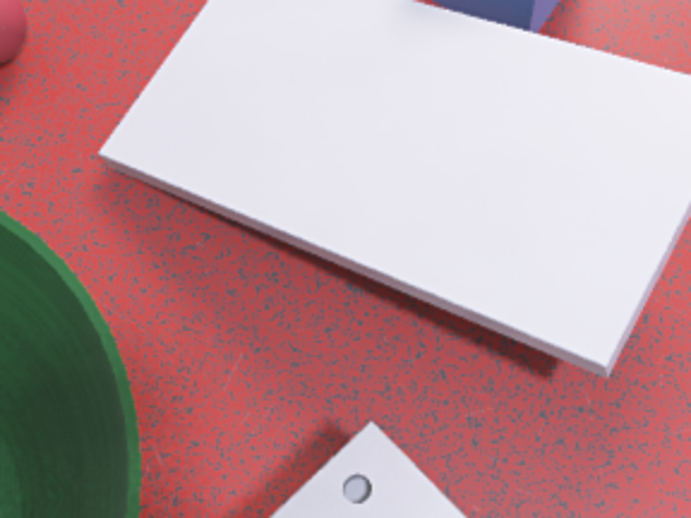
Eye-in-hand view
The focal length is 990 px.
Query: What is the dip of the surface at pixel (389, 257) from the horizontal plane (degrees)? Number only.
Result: 14
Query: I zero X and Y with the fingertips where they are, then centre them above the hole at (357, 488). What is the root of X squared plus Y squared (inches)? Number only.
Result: 2
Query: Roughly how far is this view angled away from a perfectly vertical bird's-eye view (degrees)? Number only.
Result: 22
